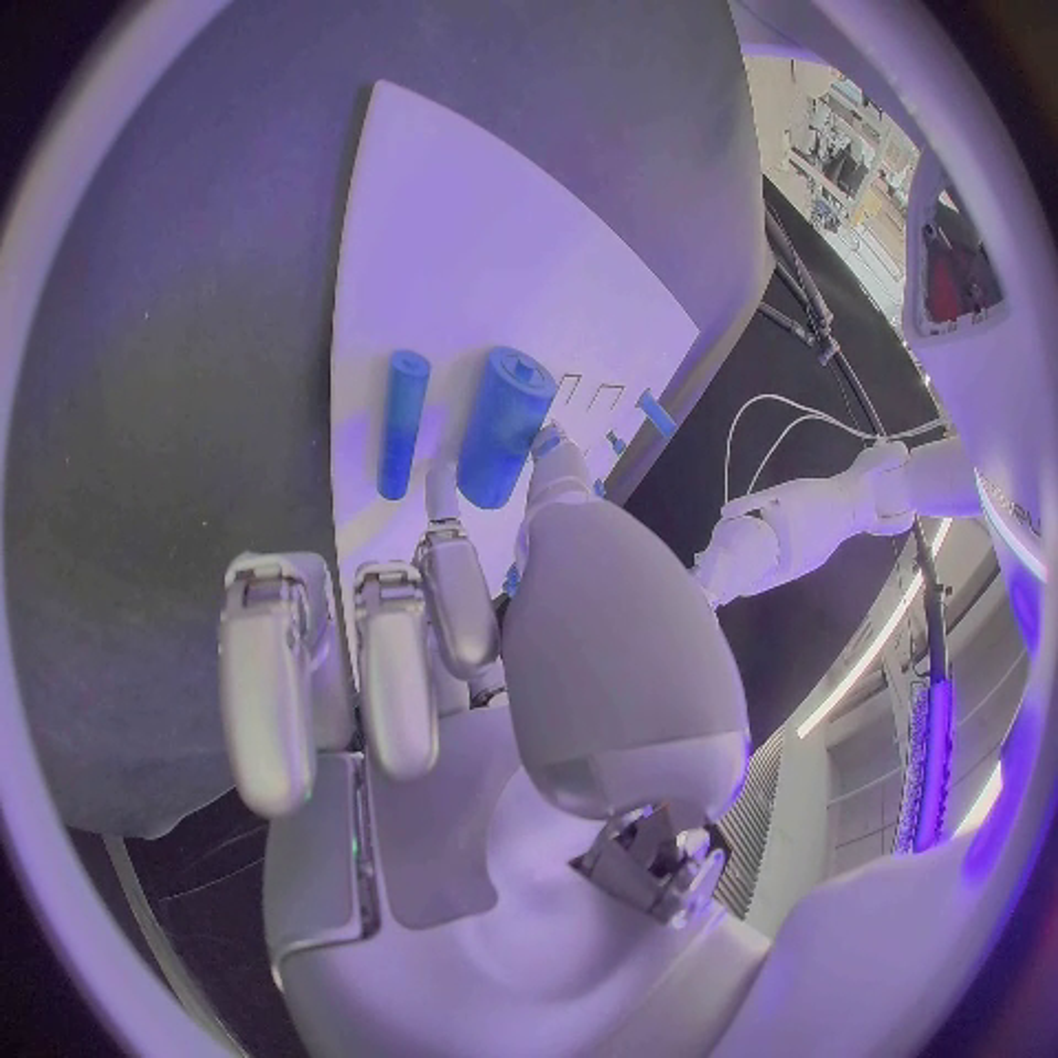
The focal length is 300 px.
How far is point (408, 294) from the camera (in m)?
0.08
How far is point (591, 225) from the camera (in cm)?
10.3
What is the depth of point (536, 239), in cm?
9.4
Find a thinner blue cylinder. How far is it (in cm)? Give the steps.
Pixel: (404, 422)
Edge pixels: (393, 500), (411, 351)
Span in pixels = √((411 - 393)² + (500 - 351)²) = 150 px
Real span ≈ 5.0 cm
Depth = focal length · real span / span in pixels = 300 · 5.0 / 150 = 10.0 cm
